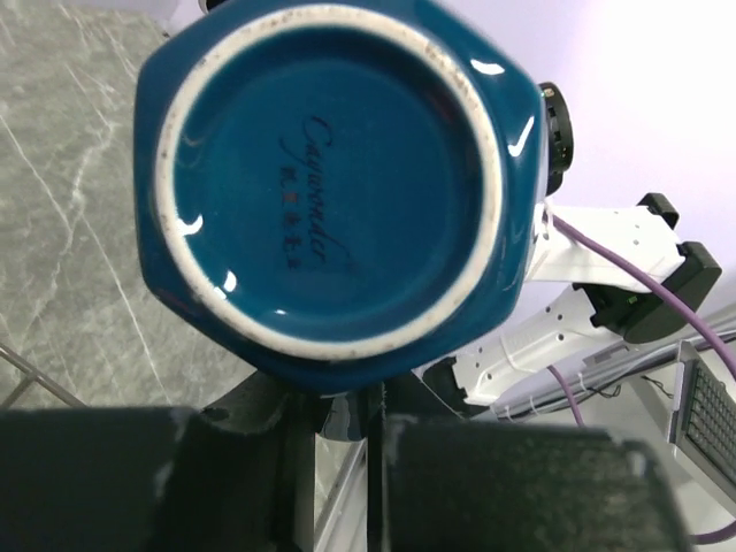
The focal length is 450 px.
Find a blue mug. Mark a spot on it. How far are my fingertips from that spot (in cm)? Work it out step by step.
Where the fingertips would meet: pixel (348, 332), depth ≈ 14.9 cm
Blue mug: pixel (340, 155), depth ≈ 7.4 cm
Ahead = object depth − fingertip depth = 7.4 − 14.9 = -7.5 cm
Right of the fingertips ≈ 0.2 cm
Down from the fingertips ≈ -3.8 cm
Distance = √(ahead² + right² + down²) = √((-7.5)² + 0.2² + (-3.8)²) = 8.4 cm
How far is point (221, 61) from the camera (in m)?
0.07
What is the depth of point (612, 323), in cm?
44.1
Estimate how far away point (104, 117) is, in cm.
56.3
